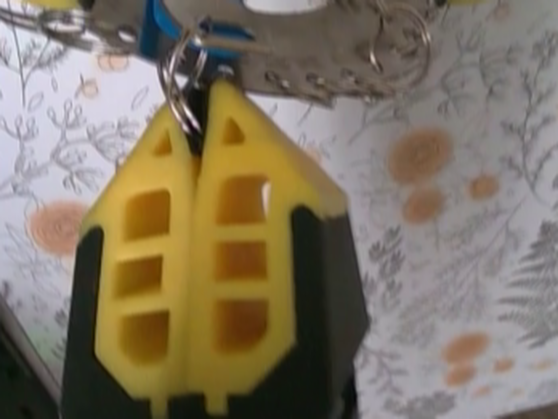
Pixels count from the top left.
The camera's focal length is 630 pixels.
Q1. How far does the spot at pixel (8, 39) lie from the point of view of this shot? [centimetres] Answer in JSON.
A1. {"estimate_cm": 26.7}

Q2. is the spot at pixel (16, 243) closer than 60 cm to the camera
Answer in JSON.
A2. {"estimate": true}

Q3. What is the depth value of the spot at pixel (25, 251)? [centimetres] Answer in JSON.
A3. {"estimate_cm": 34.7}

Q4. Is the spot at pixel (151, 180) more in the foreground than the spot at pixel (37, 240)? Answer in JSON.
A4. {"estimate": true}

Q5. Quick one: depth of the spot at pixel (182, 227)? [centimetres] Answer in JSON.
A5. {"estimate_cm": 11.9}

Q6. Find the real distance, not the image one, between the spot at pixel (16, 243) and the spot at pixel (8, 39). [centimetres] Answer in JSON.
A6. {"estimate_cm": 12.2}

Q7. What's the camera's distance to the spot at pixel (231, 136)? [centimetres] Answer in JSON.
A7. {"estimate_cm": 12.5}

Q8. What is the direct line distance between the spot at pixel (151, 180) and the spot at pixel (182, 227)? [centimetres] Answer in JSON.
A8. {"estimate_cm": 1.3}

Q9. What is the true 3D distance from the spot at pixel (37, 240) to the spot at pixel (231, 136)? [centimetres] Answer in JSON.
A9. {"estimate_cm": 25.4}

